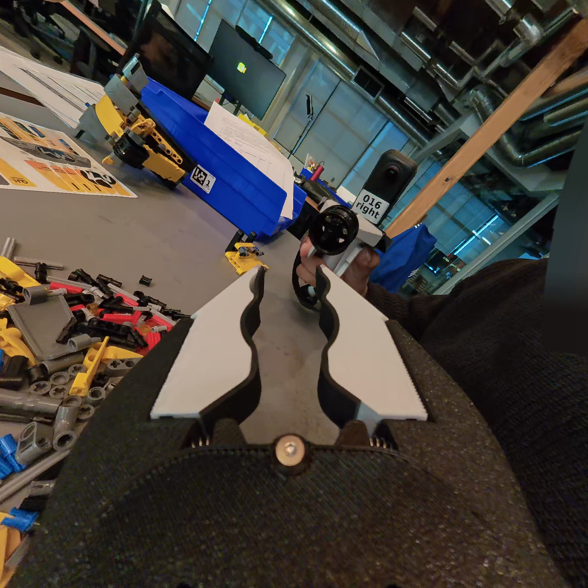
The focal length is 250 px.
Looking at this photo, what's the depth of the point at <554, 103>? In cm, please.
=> Maybe 208.5 cm.
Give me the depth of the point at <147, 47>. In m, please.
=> The depth is 1.448 m.
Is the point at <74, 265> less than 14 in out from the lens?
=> yes
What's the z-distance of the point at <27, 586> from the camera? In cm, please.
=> 3.9 cm or so.
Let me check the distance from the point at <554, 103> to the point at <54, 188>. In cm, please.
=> Straight line: 340.2 cm.
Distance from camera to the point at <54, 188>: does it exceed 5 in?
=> yes
